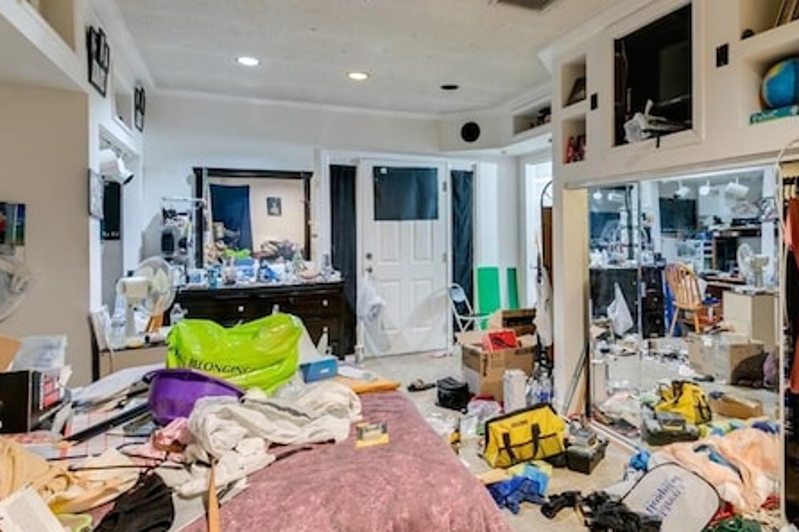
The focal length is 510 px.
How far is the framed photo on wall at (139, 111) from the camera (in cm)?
413.7
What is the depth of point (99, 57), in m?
2.778
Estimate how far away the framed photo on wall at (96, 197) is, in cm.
269.1
